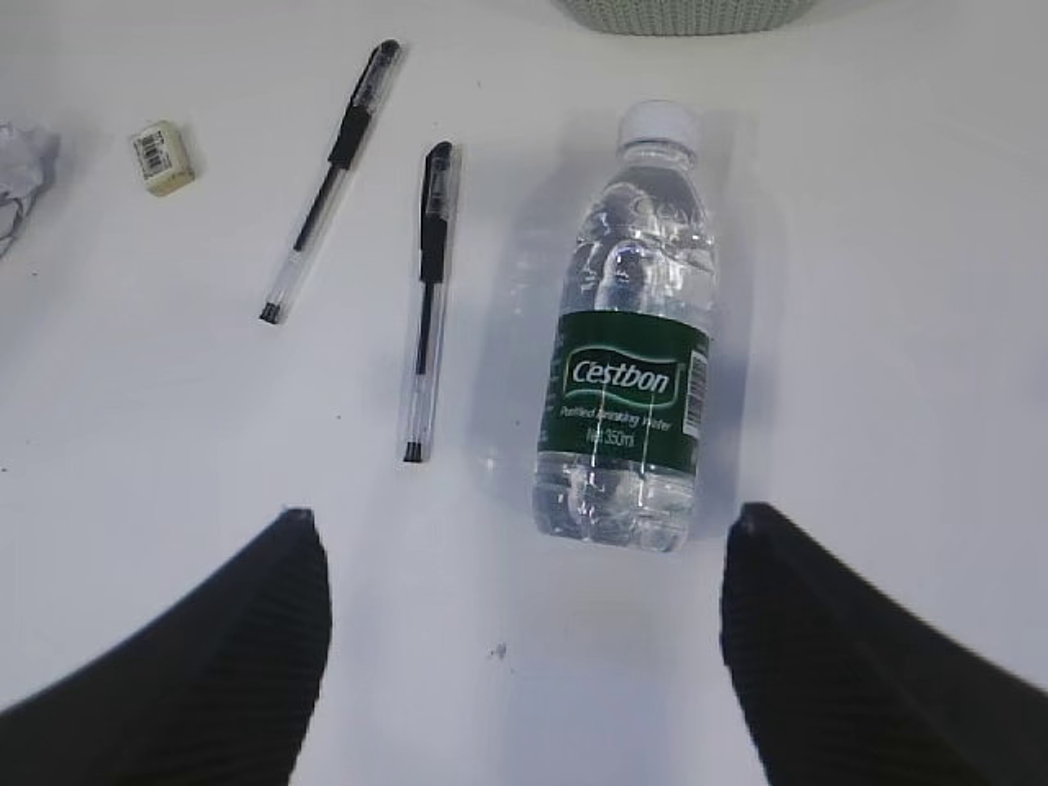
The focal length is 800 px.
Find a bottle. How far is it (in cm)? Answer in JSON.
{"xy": [632, 354], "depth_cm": 28.6}
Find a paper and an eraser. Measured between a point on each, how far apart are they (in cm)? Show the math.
Paper: at (22, 171), depth ≈ 42.9 cm
Eraser: at (164, 161), depth ≈ 39.8 cm
Offset across the image ≈ 8.9 cm
Depth offset = 42.9 − 39.8 = 3.1 cm
Straight-line distance = √(offset across the image² + depth offset²) = √(8.9² + 3.1²) = 9.4 cm
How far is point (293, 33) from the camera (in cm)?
41.5
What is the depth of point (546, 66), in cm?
38.4
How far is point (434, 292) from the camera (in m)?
0.37
